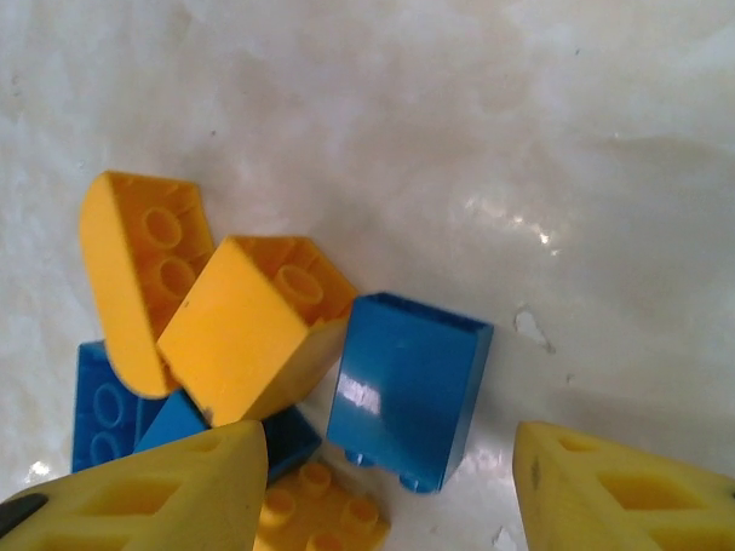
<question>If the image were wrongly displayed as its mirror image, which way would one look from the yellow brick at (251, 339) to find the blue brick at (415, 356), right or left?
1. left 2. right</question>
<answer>1. left</answer>
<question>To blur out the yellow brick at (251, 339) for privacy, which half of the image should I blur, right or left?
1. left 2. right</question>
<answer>1. left</answer>
